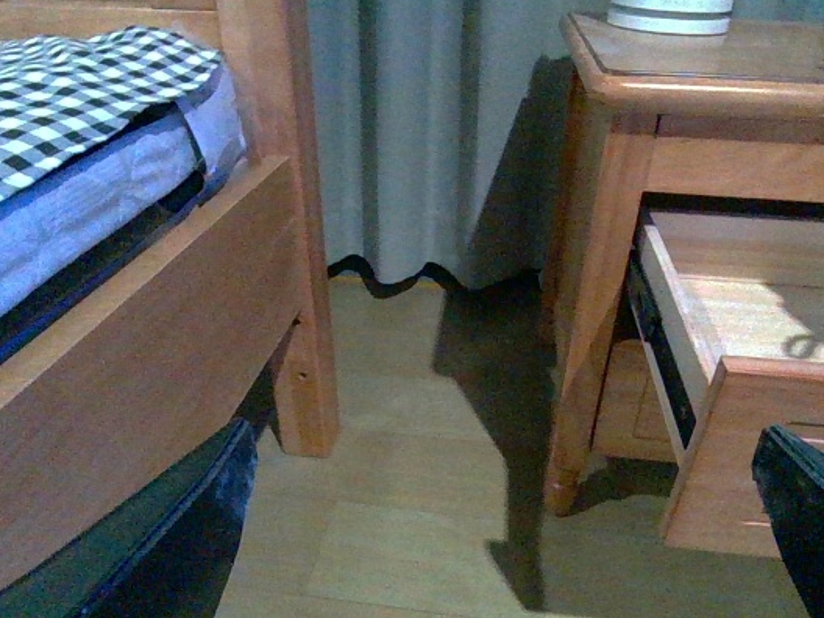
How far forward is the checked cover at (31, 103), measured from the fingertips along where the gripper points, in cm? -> 29.1 cm from the fingertips.
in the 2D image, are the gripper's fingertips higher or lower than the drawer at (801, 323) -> In the 2D image, the gripper's fingertips appear lower than the drawer at (801, 323).
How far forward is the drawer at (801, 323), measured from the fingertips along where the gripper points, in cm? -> 31.0 cm from the fingertips.
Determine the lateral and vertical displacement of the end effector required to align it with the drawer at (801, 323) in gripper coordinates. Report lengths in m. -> Shift 0.251 m right and 0.161 m down.
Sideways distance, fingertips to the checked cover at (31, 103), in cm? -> 24.6 cm left, approximately.
